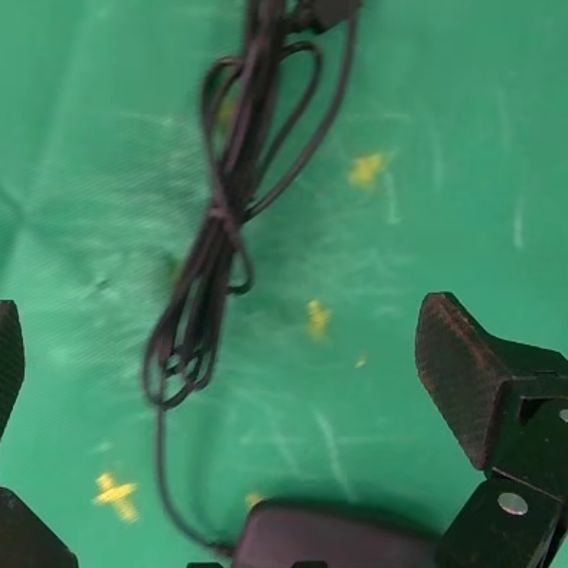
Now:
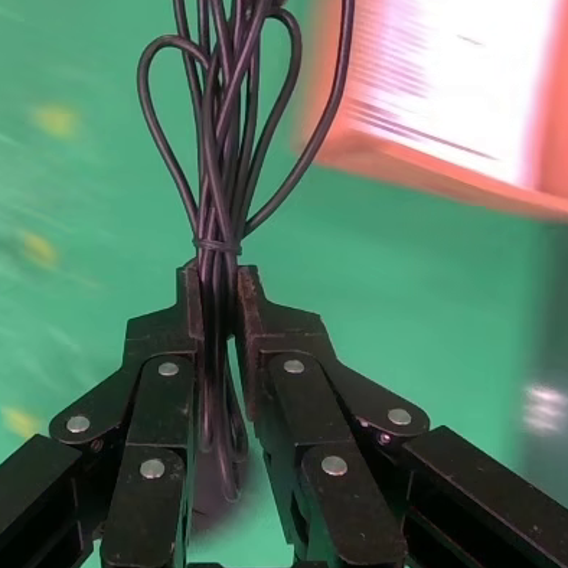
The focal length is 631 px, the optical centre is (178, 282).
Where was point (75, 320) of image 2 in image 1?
[334, 399]
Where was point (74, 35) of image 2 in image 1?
[404, 67]
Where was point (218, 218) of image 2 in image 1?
moved
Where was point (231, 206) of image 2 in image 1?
moved
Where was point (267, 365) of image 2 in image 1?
on the gripper
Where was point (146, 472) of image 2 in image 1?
on the gripper
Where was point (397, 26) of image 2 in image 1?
out of view
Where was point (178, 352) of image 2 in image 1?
on the gripper
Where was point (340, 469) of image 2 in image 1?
on the gripper
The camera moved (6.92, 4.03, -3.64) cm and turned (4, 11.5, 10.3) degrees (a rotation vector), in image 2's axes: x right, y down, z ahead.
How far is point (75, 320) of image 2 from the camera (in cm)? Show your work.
Same point in image 1: (334, 399)
Lens distortion: small
Corrected for the turn = (334, 399) rotated by (-4, -11.5, -10.3) degrees = (228, 422)
Disparity in x = 228 - 75 = 153 px
Pixels from centre = 228 - 178 = 50 px
Depth = (focal length * move right - pixels from centre * move ahead) / disparity = (631 * 6.92 - 50 * (-3.64)) / 153 = (4366.52 - (-182)) / 153 = 4548.52 / 153 = 29.7 cm
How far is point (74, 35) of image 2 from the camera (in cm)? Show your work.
Same point in image 1: (404, 67)
Lens distortion: small
Corrected for the turn = (404, 67) rotated by (-4, -11.5, -10.3) degrees = (231, 100)
Disparity in x = 231 - 74 = 157 px
Pixels from centre = 231 - 178 = 53 px
Depth = (focal length * move right - pixels from centre * move ahead) / disparity = (631 * 6.92 - 53 * (-3.64)) / 157 = (4366.52 - (-192.92)) / 157 = 4559.44 / 157 = 29.0 cm
